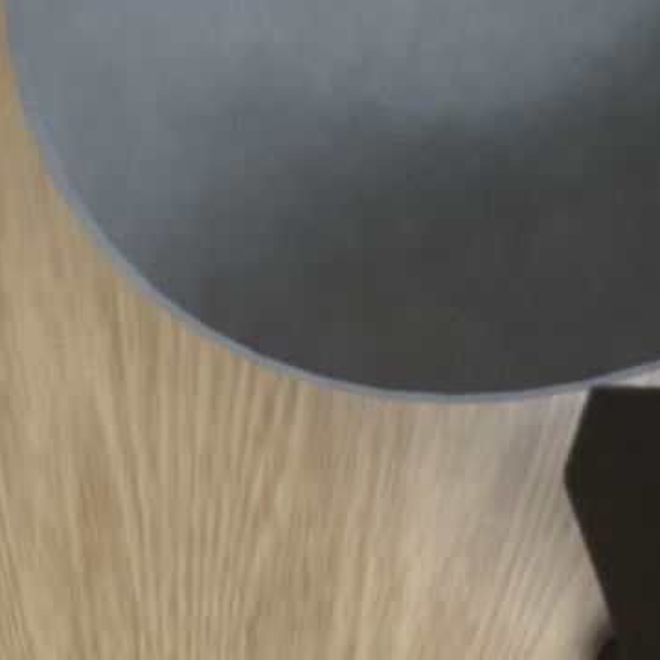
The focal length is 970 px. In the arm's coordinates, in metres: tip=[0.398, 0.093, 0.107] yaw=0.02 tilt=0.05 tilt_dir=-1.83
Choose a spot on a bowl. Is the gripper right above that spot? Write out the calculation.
Bowl: pixel (429, 65)
Going straight down, the gripper lands at: (172, 29)
Gap right in the picture ≈ 0.055 m
Gap up in the picture ≈ -0.012 m
Picture right, in the arm's axes = (cos(yaw), sin(yaw)) = (cos(0.02), sin(0.02)) = (1.000, 0.020)
Picture up, in the arm's axes = (-sin(yaw), cos(yaw)) = (-0.020, 1.000)
Move = gap right × picture right + gap up × picture up = 0.055 × (1.000, 0.020) + (-0.012) × (-0.020, 1.000) = (0.055, -0.011) m
New position = tip + move = (0.398, 0.093) + (0.055, -0.011) = (0.453, 0.082) m
Distance to move = √(0.055² + (-0.011)²) = 0.056 m
Lined up (within 0.02 m)? 0.056 ≥ 0.02, so no
